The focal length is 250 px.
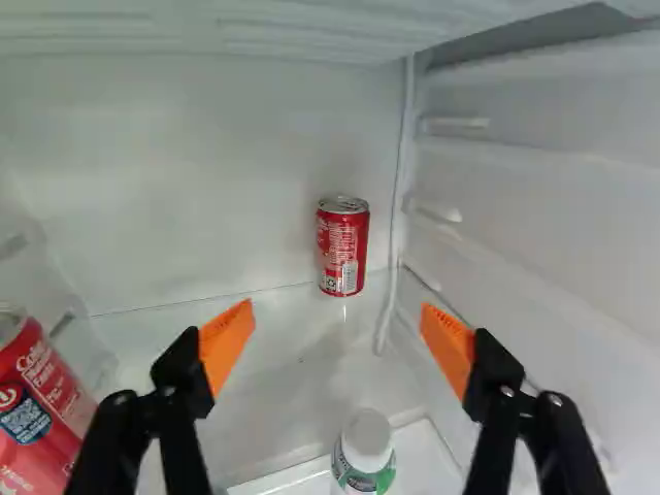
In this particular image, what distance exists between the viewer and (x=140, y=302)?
0.897 feet

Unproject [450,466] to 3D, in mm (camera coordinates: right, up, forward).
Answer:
(129, -243, 285)

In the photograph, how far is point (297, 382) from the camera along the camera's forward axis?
1.197 feet

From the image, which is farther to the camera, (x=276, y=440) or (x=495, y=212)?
(x=276, y=440)

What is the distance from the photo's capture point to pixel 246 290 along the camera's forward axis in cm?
30.9

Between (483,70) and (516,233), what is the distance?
13.4 centimetres

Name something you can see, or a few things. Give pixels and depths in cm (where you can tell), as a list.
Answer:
- larger red can (40, 402)
- white cap (368, 441): 18.8 cm
- fridge side wall (536, 237): 17.8 cm

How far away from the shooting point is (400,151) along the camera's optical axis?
0.941 ft

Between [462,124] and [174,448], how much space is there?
29.1cm

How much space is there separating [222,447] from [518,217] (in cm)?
39.4

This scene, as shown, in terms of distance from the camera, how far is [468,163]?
0.738 ft

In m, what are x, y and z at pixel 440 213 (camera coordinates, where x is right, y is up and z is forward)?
(0.110, 0.049, 0.269)

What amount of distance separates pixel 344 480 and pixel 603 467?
0.175m

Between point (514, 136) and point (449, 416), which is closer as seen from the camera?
point (514, 136)

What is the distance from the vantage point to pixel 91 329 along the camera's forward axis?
0.262 metres

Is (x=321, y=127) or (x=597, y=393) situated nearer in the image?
(x=597, y=393)

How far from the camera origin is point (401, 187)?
12.13 inches

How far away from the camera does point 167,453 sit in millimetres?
85
